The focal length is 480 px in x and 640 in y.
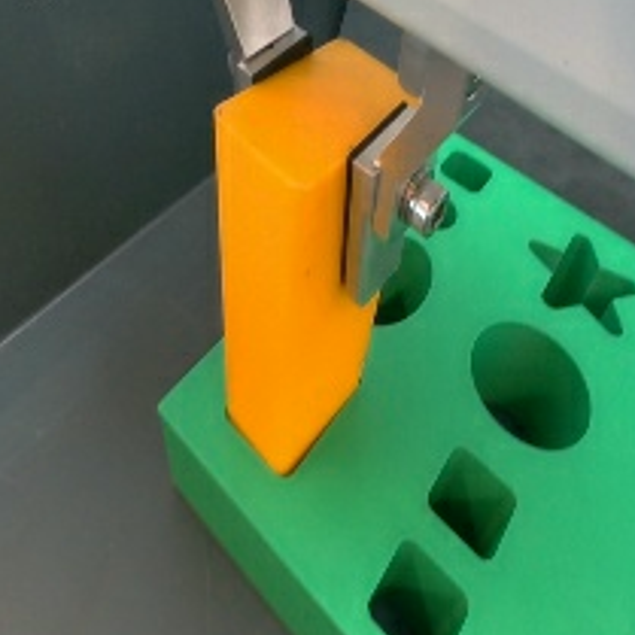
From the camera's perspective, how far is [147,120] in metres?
0.296

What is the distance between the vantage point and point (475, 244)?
0.256 m

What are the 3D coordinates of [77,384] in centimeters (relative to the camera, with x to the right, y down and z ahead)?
(-12.7, 2.6, 24.3)

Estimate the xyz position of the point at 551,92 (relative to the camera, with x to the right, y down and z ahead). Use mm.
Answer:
(36, -26, 74)

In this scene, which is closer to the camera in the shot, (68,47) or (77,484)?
(77,484)

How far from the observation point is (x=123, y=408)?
239 mm

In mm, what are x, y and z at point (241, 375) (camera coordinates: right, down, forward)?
(-25, 14, 155)

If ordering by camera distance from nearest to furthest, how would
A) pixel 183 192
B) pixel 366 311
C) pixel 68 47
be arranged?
pixel 366 311 → pixel 68 47 → pixel 183 192

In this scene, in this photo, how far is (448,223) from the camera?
27.5 cm

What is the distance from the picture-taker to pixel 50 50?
0.792 ft

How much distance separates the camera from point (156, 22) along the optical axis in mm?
283

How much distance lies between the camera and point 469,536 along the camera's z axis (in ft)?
0.696

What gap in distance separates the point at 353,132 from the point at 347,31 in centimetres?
31.9

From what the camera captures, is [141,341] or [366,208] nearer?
[366,208]

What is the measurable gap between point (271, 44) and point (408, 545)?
133mm

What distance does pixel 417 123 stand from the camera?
0.107 metres

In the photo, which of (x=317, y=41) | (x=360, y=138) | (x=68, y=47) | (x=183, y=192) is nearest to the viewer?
(x=360, y=138)

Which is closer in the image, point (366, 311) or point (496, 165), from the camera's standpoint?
point (366, 311)

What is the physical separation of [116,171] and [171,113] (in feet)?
0.156

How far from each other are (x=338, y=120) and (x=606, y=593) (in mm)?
154

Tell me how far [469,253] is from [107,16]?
0.221 m

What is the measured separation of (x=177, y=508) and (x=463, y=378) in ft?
0.449

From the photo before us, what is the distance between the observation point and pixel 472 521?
207 millimetres
